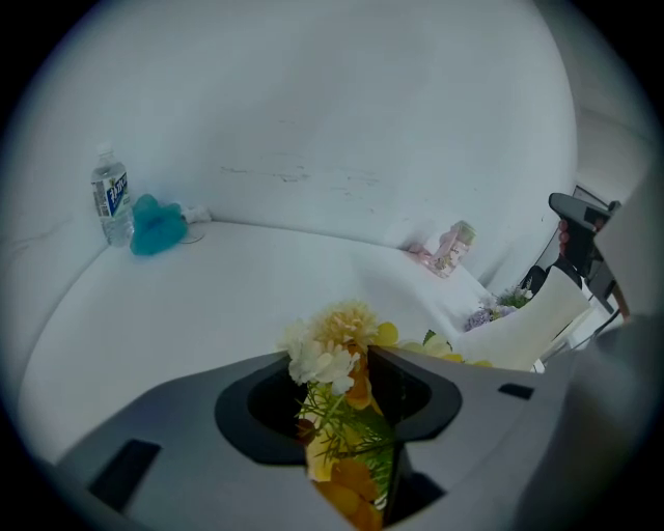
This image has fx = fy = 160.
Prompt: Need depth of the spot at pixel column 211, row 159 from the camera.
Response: The spot at pixel column 211, row 159 sits 0.244 meters from the camera.

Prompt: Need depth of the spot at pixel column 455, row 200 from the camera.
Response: The spot at pixel column 455, row 200 sits 0.445 meters from the camera.

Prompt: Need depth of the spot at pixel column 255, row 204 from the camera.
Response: The spot at pixel column 255, row 204 sits 0.337 meters from the camera.

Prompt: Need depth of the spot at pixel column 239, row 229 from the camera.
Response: The spot at pixel column 239, row 229 sits 0.324 meters from the camera.

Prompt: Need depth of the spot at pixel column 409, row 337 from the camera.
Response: The spot at pixel column 409, row 337 sits 0.227 meters from the camera.

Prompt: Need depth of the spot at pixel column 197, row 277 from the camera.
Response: The spot at pixel column 197, row 277 sits 0.195 meters from the camera.

